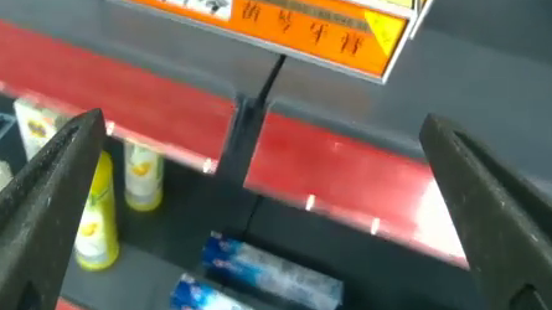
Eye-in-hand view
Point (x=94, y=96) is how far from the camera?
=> ~22.8 centimetres
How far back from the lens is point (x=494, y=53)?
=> ~32.2 centimetres
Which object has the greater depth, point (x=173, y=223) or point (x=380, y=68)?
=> point (x=173, y=223)
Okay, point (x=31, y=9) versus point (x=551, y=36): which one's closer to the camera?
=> point (x=31, y=9)
